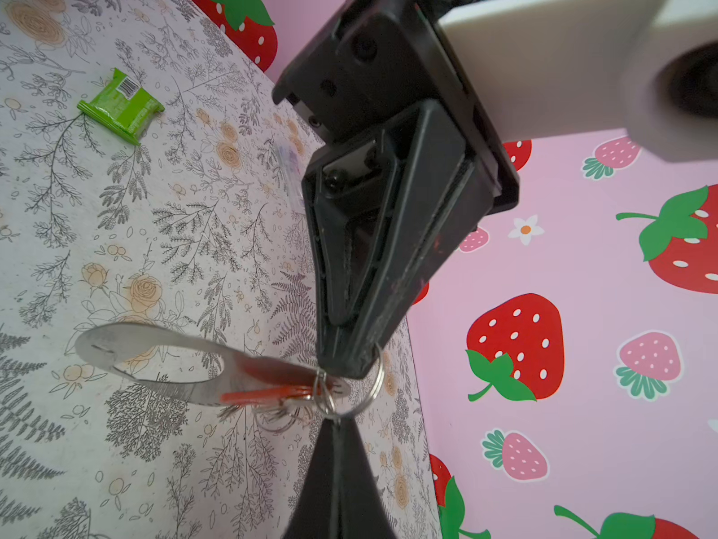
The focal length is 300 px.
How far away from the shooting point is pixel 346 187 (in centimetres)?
12.1

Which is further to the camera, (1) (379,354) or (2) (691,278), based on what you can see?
(2) (691,278)

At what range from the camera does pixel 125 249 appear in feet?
0.847

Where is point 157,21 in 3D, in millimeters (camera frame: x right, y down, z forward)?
(-271, -312, 379)

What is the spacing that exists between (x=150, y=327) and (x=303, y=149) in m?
0.432

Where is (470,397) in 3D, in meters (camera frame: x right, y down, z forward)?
(0.215, 0.231, 0.607)

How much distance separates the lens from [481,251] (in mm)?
695

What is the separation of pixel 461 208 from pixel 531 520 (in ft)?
1.969

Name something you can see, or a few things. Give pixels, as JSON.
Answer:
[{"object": "red-orange key", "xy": [268, 396]}, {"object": "large metal ring", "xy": [368, 392]}]

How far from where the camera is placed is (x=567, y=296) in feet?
1.888

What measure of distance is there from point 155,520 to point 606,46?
1.116 feet

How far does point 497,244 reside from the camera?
682mm

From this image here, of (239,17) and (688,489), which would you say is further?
(239,17)

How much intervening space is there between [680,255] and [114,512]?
76.1 centimetres

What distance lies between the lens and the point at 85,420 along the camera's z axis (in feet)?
0.663

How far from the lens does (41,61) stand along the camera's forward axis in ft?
0.818

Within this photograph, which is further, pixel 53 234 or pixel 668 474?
pixel 668 474

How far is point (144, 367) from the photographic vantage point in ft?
0.795
